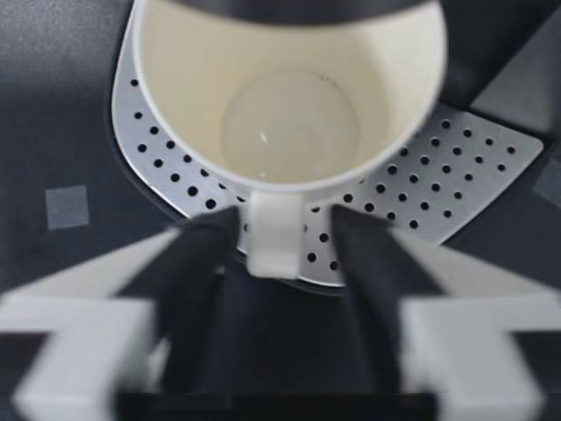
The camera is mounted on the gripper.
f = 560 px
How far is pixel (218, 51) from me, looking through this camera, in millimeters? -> Around 189 mm.
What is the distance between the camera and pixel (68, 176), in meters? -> 0.262 m, roughly.
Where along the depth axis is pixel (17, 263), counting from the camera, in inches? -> Looks like 10.1 in.
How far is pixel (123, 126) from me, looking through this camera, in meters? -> About 0.229 m from the camera.
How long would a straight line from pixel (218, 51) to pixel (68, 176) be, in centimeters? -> Looks like 11.3 cm.
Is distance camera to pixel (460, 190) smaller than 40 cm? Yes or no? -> Yes.
